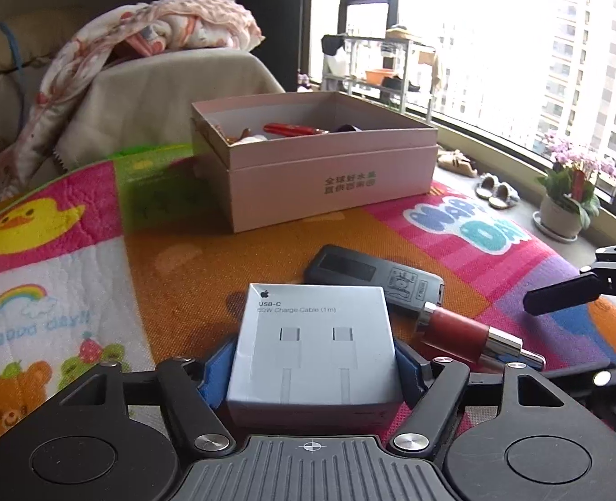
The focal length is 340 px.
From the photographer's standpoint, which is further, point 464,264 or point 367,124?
point 367,124

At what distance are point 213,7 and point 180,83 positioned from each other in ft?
0.542

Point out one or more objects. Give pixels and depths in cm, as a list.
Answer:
- small screen (368,272): 21.0 cm
- bright quilted play mat (52,253): 22.3 cm

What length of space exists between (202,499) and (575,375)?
130 millimetres

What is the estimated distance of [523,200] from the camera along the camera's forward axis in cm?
165.2

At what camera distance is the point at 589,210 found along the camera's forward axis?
46.42 inches

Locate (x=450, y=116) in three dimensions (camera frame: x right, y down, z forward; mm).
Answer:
(1035, -980, 2178)

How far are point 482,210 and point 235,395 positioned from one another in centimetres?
30.9

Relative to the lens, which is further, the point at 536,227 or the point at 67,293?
the point at 536,227

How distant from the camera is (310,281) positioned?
0.206 meters

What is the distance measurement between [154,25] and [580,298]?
583 mm

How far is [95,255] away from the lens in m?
0.225

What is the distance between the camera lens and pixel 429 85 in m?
2.024

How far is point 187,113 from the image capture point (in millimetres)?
445

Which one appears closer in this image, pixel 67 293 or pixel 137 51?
pixel 67 293

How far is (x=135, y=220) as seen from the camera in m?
0.268

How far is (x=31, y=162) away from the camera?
374 millimetres

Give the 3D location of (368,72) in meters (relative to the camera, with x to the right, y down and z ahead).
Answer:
(0.443, -1.323, 2.235)
